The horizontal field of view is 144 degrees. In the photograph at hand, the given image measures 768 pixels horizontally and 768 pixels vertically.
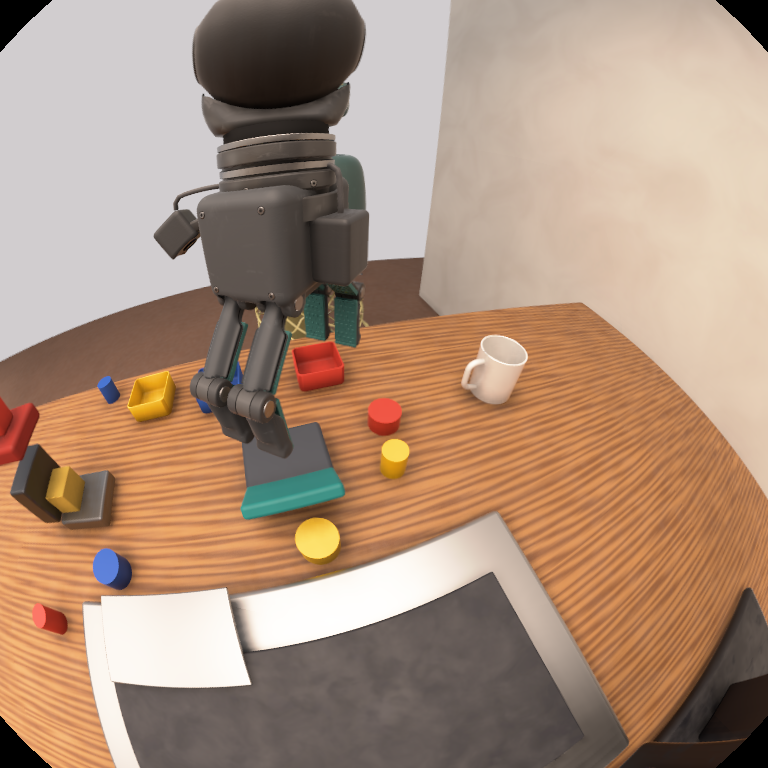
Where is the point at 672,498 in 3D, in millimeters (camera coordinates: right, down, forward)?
(602, 239, 402)

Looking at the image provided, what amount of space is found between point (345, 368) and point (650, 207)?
1183 mm

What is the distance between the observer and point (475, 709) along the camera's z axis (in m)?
0.176

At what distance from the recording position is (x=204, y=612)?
0.231m

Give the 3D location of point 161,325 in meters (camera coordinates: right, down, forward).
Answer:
(-1.852, -0.487, 2.047)

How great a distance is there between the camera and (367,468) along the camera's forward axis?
46.2 cm

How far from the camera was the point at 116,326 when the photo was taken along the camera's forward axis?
6.697 feet

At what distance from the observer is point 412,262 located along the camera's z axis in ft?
10.256

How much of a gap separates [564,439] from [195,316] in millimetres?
2591

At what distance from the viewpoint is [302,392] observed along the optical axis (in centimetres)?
57.3

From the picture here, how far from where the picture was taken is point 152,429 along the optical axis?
0.470 metres

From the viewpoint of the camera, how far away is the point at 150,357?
1745mm

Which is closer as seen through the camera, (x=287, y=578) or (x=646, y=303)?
(x=287, y=578)

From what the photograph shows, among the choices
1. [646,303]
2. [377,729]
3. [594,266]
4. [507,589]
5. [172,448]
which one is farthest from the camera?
[594,266]

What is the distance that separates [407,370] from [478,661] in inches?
20.96

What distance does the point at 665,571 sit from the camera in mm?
297

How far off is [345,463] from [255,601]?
24.9 centimetres

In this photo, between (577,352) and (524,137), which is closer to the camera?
(577,352)

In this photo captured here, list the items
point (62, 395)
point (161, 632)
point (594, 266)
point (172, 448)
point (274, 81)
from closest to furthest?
point (274, 81)
point (161, 632)
point (172, 448)
point (594, 266)
point (62, 395)

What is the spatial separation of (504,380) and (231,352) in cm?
48.5

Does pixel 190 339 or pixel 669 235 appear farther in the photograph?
pixel 190 339

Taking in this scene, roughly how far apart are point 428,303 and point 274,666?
2448mm

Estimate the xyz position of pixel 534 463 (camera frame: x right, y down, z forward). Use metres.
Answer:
(0.263, 0.139, 0.479)
